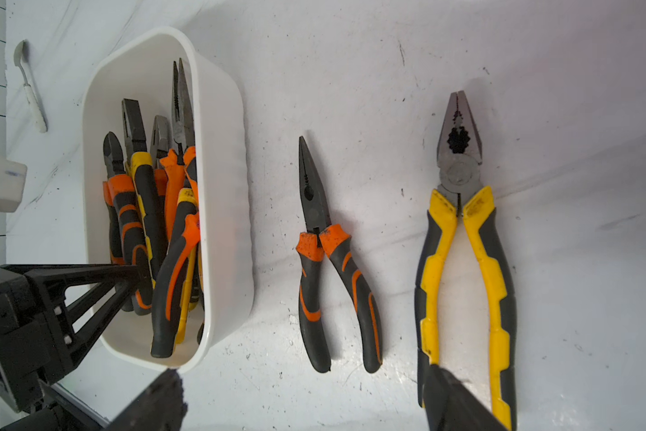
> Lining up with the pliers near [460, 195] — what's the left/right and up/down move for the gripper? Use a full sentence.
Relative to where the gripper currently aims, the pliers near [460, 195] lies 0.088 m to the right and 0.019 m up.
> How much distance separates the camera from the pliers near [460, 195]? Use a full sentence.
The pliers near [460, 195] is at a depth of 0.174 m.
